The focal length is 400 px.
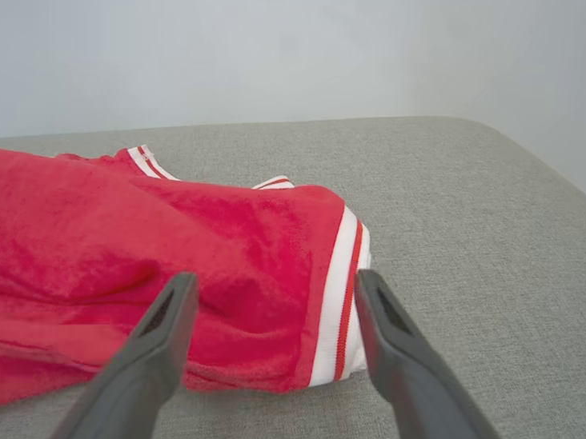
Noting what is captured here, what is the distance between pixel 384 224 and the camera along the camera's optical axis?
0.967 feet

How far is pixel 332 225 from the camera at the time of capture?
0.19 metres

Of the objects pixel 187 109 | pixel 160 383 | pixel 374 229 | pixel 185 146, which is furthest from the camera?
pixel 187 109

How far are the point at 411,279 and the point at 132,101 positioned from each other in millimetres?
542

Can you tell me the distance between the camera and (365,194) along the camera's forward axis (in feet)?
1.07

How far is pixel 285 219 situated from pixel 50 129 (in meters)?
0.59

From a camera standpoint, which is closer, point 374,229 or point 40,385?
point 40,385

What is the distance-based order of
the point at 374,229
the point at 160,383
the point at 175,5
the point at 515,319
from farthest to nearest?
the point at 175,5
the point at 374,229
the point at 515,319
the point at 160,383

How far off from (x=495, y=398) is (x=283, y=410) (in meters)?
0.10

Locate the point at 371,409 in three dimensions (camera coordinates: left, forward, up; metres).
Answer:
(-0.038, 0.180, -0.092)

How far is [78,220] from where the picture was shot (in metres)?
0.21

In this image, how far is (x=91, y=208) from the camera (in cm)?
22.0

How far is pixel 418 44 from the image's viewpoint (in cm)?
64.1

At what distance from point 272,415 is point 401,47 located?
60.9 cm

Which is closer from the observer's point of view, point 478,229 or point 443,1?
point 478,229

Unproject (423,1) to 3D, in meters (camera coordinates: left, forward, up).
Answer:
(-0.188, 0.611, 0.315)

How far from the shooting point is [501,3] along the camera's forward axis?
0.63 metres

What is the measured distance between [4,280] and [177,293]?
0.17 metres

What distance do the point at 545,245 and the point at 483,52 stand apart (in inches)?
19.03

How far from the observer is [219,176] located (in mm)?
342

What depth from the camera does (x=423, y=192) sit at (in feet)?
1.10

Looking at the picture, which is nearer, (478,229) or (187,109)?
(478,229)

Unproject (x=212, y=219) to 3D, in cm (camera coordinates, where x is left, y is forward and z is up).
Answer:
(4.5, 21.9, 0.0)
